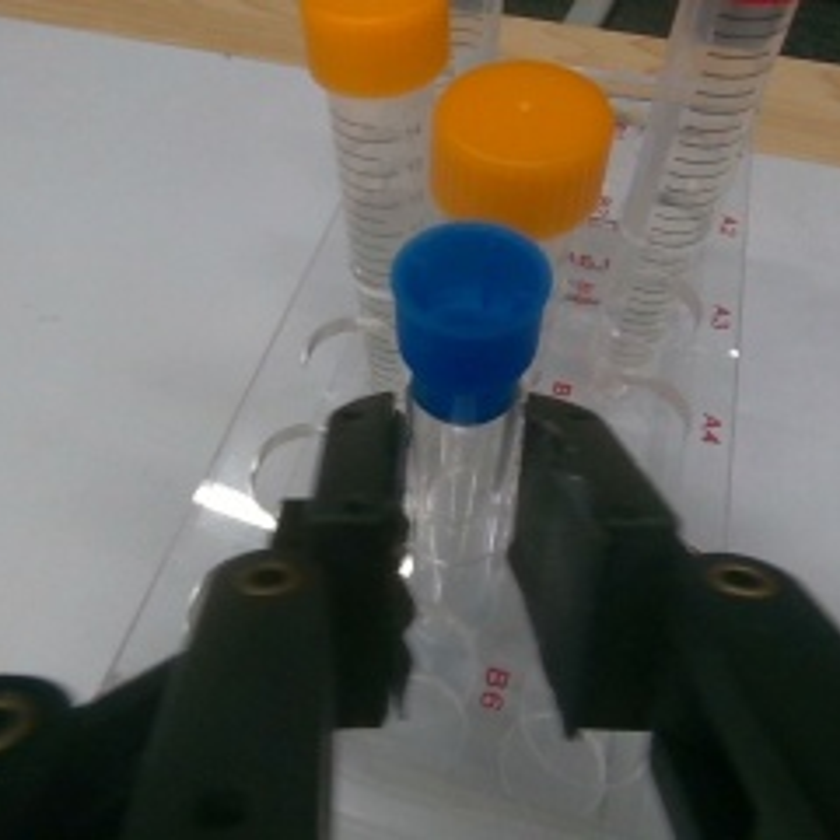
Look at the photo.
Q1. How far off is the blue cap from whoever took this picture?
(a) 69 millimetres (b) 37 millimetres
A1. a

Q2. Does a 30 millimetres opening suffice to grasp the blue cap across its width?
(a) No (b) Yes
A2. b

